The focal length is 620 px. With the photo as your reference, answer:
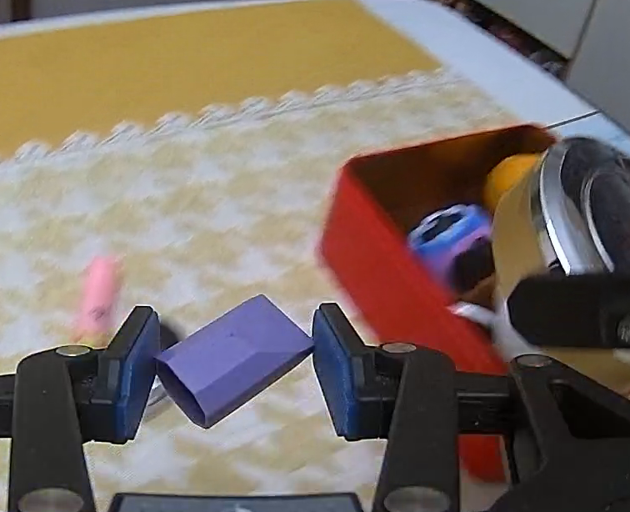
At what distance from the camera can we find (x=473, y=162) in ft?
1.361

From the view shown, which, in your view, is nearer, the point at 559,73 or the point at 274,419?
the point at 274,419

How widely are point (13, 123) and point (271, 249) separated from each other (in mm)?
209

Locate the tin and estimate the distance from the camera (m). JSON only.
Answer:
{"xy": [588, 217], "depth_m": 0.149}

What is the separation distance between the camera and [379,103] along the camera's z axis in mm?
517

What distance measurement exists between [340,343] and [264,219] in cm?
27.2

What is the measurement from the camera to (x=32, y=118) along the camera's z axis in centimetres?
41.0

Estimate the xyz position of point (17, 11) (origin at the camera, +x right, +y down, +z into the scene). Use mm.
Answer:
(-504, -411, 919)

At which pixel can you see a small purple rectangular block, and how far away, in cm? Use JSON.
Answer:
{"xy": [234, 367], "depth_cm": 14.4}

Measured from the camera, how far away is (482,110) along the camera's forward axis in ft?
1.790

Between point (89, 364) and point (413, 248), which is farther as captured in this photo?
point (413, 248)

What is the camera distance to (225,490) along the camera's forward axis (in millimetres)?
264

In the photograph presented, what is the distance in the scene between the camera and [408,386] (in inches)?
3.82

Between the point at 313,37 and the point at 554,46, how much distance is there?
1.926 metres

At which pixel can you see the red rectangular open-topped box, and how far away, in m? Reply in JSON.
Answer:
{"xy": [380, 275], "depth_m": 0.322}

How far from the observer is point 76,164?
387 mm

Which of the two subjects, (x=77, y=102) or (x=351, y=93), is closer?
(x=77, y=102)

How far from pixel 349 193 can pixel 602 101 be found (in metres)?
2.106

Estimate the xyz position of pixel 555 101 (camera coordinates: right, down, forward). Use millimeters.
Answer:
(252, -151, 599)

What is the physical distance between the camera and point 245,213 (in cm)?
39.0
